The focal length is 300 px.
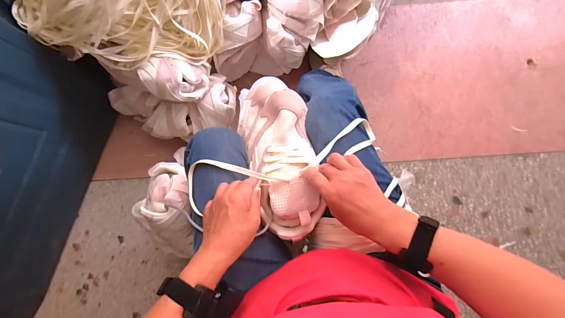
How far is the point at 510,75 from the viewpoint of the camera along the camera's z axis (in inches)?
37.00

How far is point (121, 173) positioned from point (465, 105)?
1.080 metres

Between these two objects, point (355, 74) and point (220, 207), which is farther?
point (355, 74)

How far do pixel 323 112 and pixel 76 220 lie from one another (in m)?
0.837

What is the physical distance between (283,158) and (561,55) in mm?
1037

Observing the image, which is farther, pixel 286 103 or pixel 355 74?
pixel 355 74

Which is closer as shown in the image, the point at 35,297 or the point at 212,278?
the point at 212,278

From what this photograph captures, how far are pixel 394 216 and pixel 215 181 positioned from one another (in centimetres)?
25.7

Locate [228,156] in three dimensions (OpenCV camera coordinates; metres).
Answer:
(-0.084, -0.004, 0.468)

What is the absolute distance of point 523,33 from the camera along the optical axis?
948mm

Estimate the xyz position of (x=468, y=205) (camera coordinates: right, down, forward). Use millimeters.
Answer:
(551, 137, 894)

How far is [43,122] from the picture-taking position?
0.684 m

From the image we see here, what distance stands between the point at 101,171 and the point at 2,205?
0.295 m

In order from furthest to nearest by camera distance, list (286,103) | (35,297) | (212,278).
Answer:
(35,297), (286,103), (212,278)

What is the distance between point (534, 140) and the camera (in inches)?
36.00

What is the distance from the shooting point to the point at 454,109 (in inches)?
36.64

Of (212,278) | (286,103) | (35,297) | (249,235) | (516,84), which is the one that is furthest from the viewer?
(516,84)

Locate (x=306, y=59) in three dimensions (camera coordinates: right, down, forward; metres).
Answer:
(0.074, -0.303, 0.916)

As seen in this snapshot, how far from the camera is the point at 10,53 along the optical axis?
0.570 metres

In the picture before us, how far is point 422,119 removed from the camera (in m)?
0.933

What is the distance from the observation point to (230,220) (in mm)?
371

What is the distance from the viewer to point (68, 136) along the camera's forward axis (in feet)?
2.547

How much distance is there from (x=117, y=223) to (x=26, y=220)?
0.735 feet
